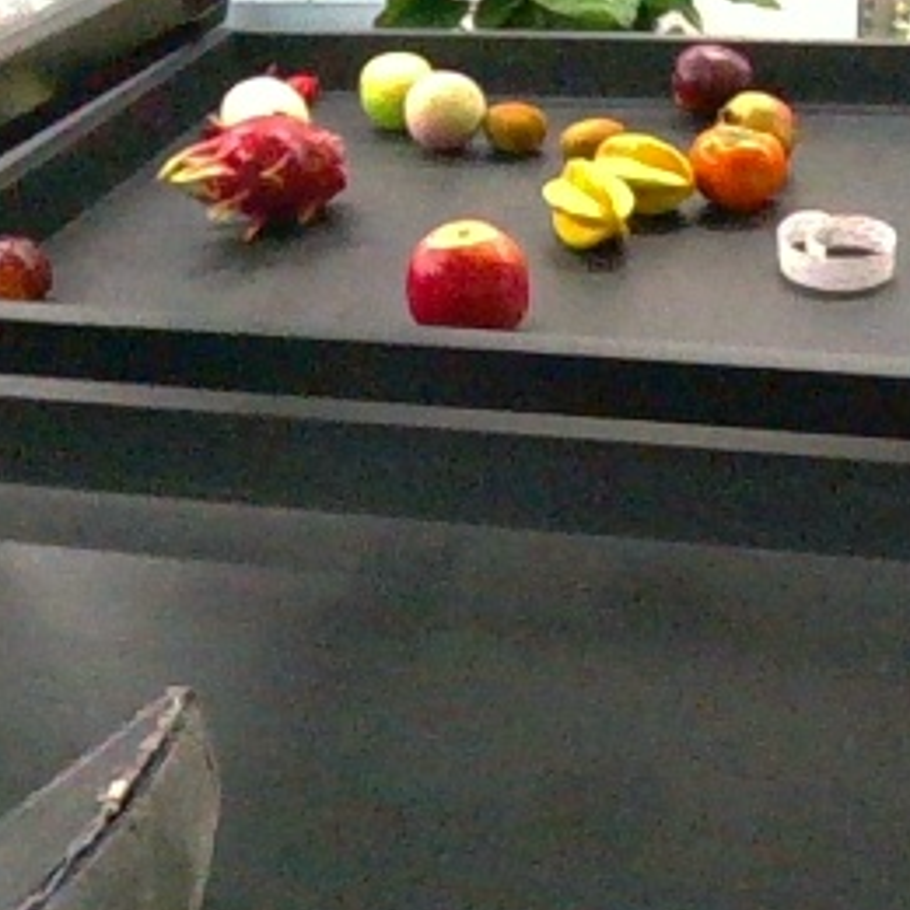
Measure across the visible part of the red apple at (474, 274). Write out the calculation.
Physical size ≈ 8.9 cm
Endpoints: (407, 274), (526, 274)
Size in pixels = 526 - 407 = 119 px
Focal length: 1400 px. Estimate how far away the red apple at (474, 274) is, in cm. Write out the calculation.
Distance = focal length * physical size / size in pixels = 1400 * 8.9 / 119 = 104.7 cm
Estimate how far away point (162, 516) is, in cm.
86.9
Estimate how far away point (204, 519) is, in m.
0.87
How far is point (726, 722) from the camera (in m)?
0.71
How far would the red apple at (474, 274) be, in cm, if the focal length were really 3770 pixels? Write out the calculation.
Distance = focal length * physical size / size in pixels = 3770 * 8.9 / 119 = 282.0 cm
